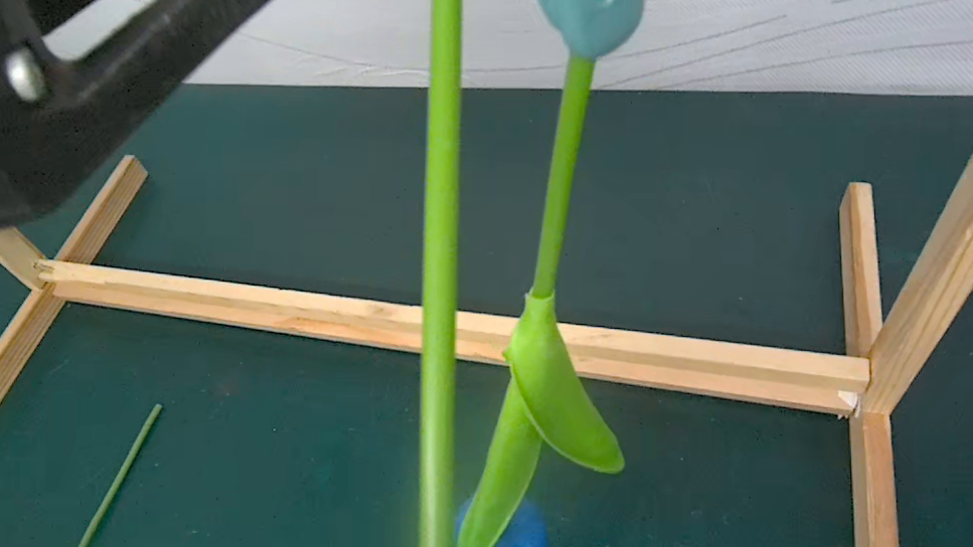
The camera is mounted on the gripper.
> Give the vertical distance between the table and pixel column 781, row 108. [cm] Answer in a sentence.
Its height is 0.0 cm.
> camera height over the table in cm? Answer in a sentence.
The camera is at 37.6 cm.
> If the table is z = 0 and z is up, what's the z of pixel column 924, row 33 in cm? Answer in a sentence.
It's 4.8 cm up.
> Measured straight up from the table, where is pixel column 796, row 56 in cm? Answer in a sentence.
Its height is 2.8 cm.
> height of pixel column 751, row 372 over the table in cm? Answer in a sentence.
Its height is 3.9 cm.
